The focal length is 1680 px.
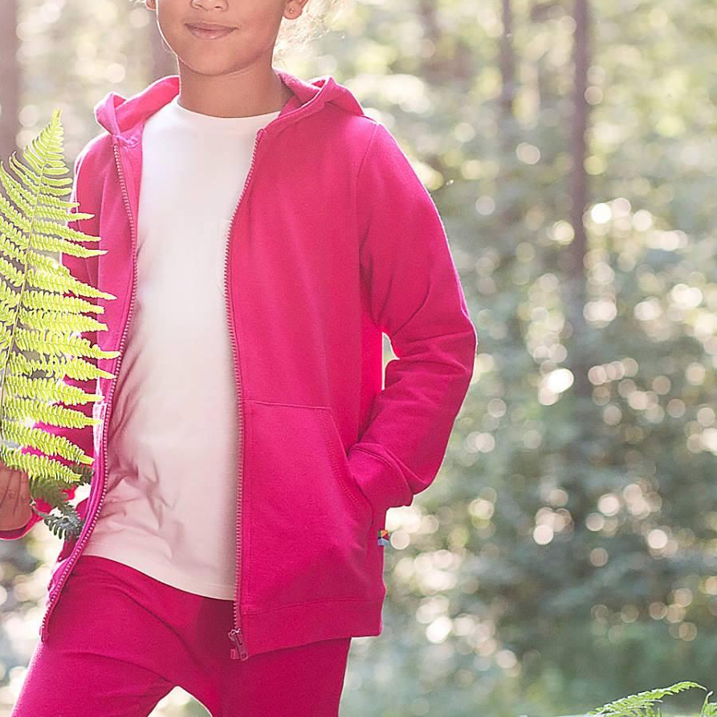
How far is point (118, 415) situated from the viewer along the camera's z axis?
115 inches

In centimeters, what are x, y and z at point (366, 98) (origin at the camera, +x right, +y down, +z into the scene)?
(6, -216, 1419)

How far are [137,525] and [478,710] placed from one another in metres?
7.69

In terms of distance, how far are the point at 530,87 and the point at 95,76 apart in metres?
4.38

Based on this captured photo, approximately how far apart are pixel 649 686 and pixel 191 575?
8.58 metres

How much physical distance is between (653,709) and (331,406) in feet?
2.68

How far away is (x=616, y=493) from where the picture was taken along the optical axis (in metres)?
12.0

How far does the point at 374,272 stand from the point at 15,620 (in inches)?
306

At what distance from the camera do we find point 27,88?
18.4 metres

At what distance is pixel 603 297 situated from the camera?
12.6 meters

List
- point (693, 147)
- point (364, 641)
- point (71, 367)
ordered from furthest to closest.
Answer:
point (693, 147)
point (364, 641)
point (71, 367)

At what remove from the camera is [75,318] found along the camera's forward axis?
264 centimetres

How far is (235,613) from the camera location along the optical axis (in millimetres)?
2760

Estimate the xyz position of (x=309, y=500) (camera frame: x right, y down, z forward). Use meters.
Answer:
(-0.08, 0.24, 2.77)

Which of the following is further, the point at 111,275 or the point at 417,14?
the point at 417,14

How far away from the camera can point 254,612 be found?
8.91 feet

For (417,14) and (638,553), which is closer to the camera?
(638,553)

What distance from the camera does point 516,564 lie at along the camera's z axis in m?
11.7

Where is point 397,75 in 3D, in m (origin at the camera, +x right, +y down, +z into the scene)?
(0.33, -2.47, 14.89)

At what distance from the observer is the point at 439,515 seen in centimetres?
1203

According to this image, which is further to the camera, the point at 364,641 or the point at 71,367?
the point at 364,641

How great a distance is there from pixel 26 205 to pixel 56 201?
0.06 metres

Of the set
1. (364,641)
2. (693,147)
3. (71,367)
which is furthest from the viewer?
(693,147)
